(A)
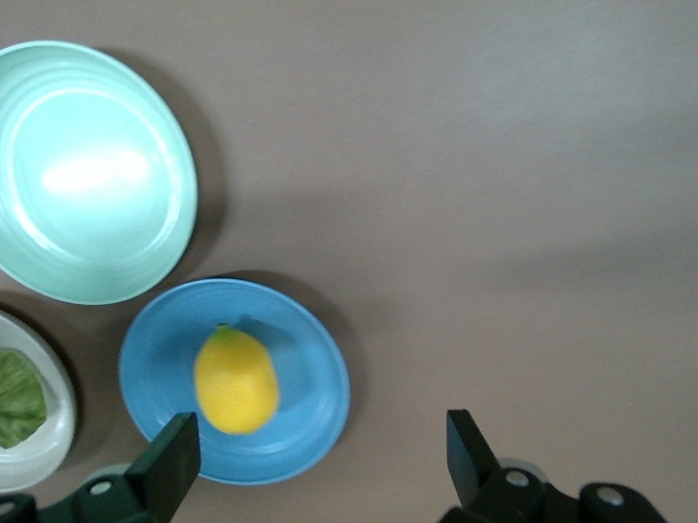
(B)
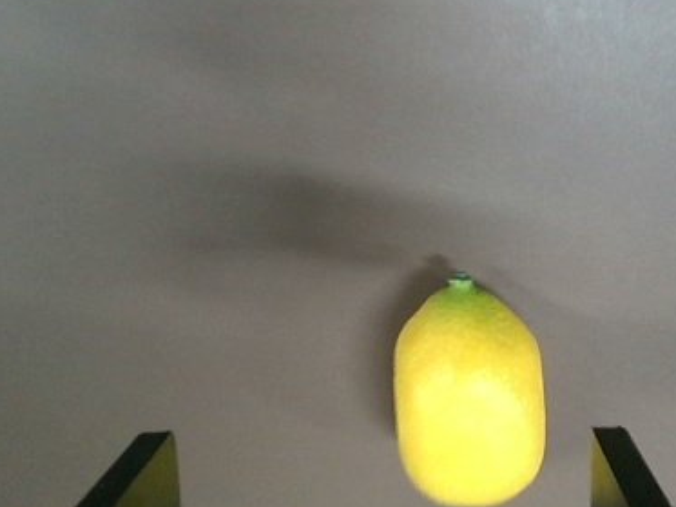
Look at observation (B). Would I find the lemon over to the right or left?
Right.
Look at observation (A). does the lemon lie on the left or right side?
Left.
